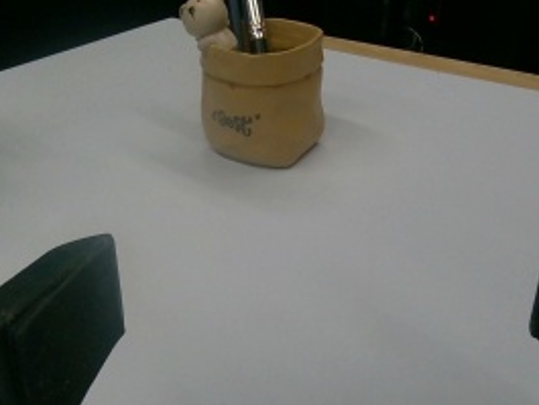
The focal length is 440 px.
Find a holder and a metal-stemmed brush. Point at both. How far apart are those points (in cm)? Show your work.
Holder: pixel (261, 90), depth ≈ 26.2 cm
Metal-stemmed brush: pixel (247, 15), depth ≈ 26.9 cm
Offset across the image ≈ 4.9 cm
Depth offset = 26.9 - 26.2 = 0.7 cm
Distance = sqrt(offset across the image^2 + depth offset^2) = sqrt(4.9^2 + 0.7^2) = 4.9 cm
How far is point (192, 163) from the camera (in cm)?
31.0
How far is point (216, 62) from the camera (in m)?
0.265
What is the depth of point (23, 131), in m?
0.363
